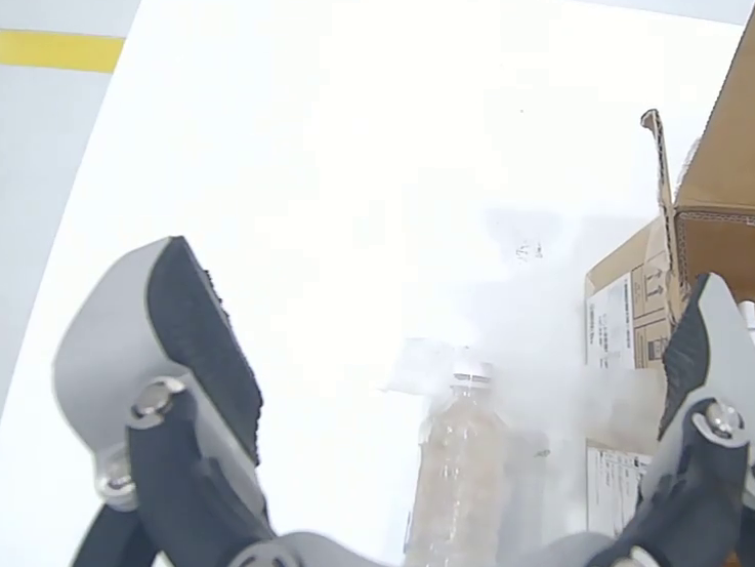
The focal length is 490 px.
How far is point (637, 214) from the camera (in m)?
0.444
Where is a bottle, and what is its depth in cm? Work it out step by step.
Pixel: (460, 502)
Edge pixels: (421, 460), (506, 473)
Size in pixels = √((506 - 421)² + (473 - 460)²) = 86 px
Physical size ≈ 6.4 cm
Distance = focal length · physical size / size in pixels = 490 · 6.4 / 86 = 36.5 cm
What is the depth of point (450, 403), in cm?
39.0
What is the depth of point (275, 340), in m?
0.399
